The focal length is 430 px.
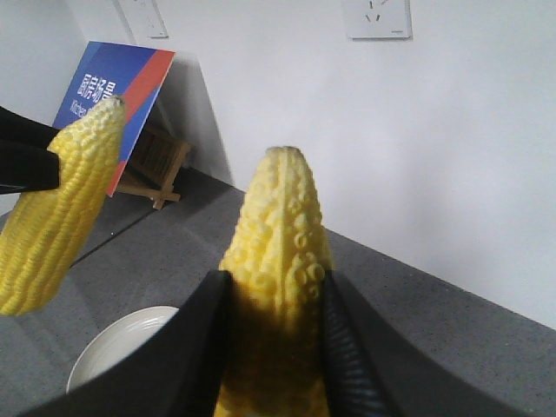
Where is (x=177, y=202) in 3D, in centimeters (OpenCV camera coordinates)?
(-24.1, 1.9, 103.4)

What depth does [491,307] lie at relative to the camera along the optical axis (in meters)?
0.583

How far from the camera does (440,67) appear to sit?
46.2 cm

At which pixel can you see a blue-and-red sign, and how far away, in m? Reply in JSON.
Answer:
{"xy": [111, 68], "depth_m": 1.009}

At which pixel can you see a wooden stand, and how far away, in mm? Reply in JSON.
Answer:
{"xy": [161, 169], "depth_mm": 1076}

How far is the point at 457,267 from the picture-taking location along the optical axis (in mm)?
604

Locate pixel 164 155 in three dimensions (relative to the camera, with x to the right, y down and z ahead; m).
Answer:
(-0.286, -0.099, 1.086)

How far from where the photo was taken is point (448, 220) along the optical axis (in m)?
0.570

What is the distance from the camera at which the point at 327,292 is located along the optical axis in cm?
10.6

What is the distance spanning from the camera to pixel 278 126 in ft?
2.473

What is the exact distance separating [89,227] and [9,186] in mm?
56

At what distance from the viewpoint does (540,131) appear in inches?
16.50

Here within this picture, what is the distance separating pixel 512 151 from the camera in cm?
45.2

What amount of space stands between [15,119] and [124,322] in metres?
0.524

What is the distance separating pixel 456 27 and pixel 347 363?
1.397 feet

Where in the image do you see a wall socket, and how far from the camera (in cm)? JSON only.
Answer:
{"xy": [375, 18], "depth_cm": 48.2}

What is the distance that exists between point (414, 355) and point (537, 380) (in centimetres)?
52.2

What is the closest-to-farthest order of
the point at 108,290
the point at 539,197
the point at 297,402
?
the point at 297,402 < the point at 539,197 < the point at 108,290

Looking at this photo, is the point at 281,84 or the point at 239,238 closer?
the point at 239,238

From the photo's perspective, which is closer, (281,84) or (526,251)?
(526,251)
